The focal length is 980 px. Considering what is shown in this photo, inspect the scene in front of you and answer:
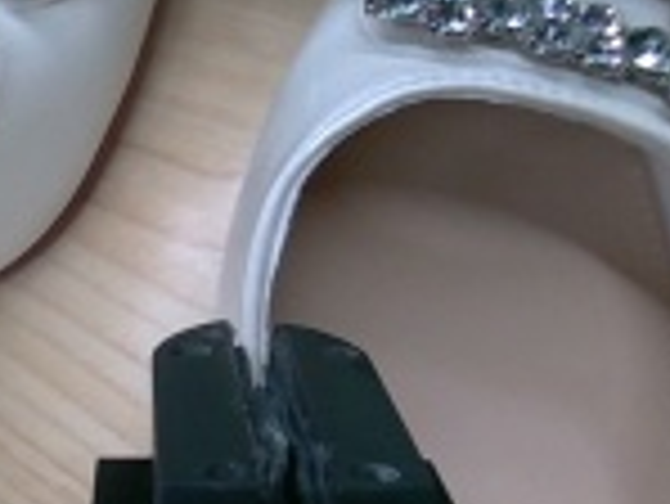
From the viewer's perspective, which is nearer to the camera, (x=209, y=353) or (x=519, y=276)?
(x=209, y=353)

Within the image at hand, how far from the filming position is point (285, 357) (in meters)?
0.104

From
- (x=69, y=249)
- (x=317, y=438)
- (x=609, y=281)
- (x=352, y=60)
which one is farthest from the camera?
(x=69, y=249)

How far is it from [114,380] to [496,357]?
0.250ft

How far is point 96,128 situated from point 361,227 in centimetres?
6.2

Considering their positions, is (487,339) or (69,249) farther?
(69,249)

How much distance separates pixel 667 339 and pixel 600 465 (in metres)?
0.022

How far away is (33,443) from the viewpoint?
19.3 cm

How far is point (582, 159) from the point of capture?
16.9 cm

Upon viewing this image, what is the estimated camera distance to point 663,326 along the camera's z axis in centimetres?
15.9

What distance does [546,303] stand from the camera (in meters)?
0.169

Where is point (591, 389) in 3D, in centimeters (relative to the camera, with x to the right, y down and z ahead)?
(3.9, 2.2, 15.8)

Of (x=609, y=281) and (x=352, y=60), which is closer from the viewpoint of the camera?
(x=352, y=60)

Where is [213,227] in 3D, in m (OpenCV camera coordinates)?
(-0.025, -0.005, 0.203)

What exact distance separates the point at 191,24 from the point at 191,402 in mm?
153

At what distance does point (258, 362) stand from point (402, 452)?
3.4 cm

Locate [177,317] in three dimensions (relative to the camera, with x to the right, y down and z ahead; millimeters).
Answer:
(-32, 13, 196)

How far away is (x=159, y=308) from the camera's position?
198 millimetres

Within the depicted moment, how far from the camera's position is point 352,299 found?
175mm

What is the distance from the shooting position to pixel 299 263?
0.178m

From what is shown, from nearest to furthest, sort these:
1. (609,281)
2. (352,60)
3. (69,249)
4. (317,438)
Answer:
(317,438)
(352,60)
(609,281)
(69,249)

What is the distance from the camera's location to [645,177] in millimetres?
164

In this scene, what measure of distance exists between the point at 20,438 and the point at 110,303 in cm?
3.4
